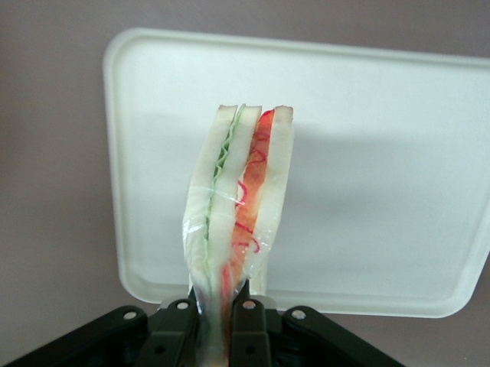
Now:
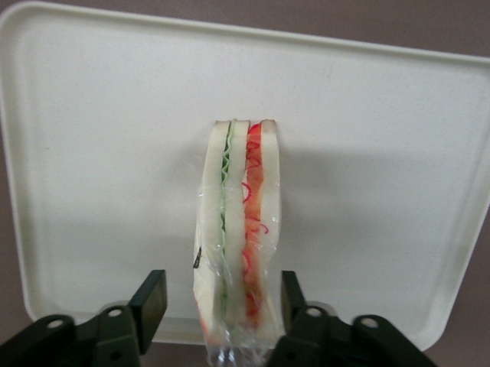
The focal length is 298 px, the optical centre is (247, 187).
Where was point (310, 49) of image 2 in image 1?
[363, 60]
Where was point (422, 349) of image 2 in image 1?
[451, 313]
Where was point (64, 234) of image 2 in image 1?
[153, 218]
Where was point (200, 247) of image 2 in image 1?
moved
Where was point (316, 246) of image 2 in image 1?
[362, 225]
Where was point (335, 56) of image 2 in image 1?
[384, 65]
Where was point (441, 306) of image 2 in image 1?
[469, 276]
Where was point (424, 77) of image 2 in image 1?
[460, 80]
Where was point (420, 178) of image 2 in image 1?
[454, 166]
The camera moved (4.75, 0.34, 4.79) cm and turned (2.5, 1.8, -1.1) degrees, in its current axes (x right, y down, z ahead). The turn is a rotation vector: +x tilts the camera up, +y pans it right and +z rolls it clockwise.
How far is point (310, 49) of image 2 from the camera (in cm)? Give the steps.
Match in image 1: (363, 60)
Lens distortion: small
With the camera's turn undone = (363, 60) rotated by (-2.5, -1.8, 1.1) degrees = (353, 79)
Shift in x = 353 - 310 = 43 px
Pixels from centre = 353 - 247 = 106 px
Depth = (focal length * move right - pixels from centre * move ahead) / shift = (298 * 4.75 - 106 * 4.79) / 43 = (1415.5 - 507.74) / 43 = 907.76 / 43 = 21.1 cm
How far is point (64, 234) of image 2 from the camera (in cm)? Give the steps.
Match in image 1: (153, 218)
Lens distortion: small
With the camera's turn undone = (153, 218) rotated by (-2.5, -1.8, 1.1) degrees = (141, 230)
Shift in x = 141 - 64 = 77 px
Pixels from centre = 141 - 247 = -106 px
Depth = (focal length * move right - pixels from centre * move ahead) / shift = (298 * 4.75 - (-106) * 4.79) / 77 = (1415.5 - (-507.74)) / 77 = 1923.24 / 77 = 25.0 cm
